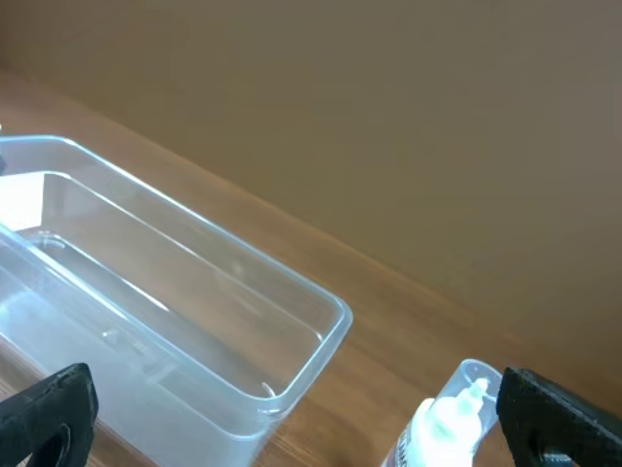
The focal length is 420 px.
hand lateral shift for the white bottle near column 455, row 419:
right 0.077m
Camera frame vertical offset sign from the tool axis for the white bottle near column 455, row 419:
down
forward fingertip travel left to the white bottle near column 455, row 419:
0.088m
